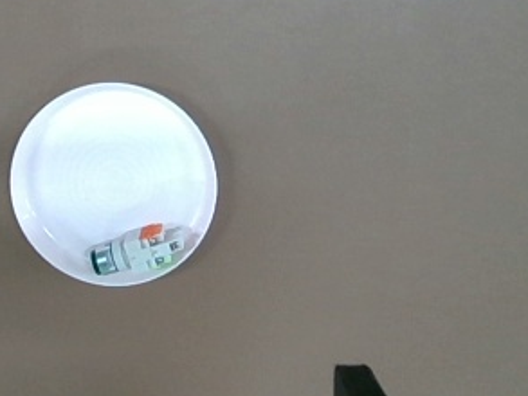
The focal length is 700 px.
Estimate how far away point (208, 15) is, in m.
0.608
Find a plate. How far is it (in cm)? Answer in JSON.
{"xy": [112, 161], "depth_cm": 62.8}
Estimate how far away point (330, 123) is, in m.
0.614
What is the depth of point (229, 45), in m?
0.611
